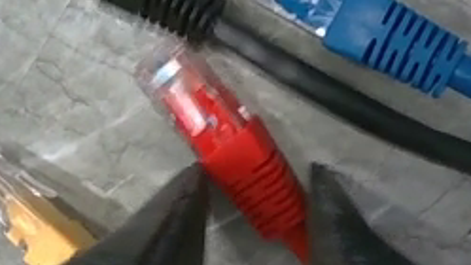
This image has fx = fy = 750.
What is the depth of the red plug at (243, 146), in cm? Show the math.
True size ≈ 1.4 cm
Opposite edges: (209, 173), (265, 130)
Apparent size = √((265 − 209)² + (173 − 130)²) = 71 px
Distance = focal length × true size / apparent size = 750 × 1.4 / 71 = 14.8 cm
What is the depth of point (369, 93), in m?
0.14
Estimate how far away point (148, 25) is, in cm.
14.8
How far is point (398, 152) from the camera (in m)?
0.15
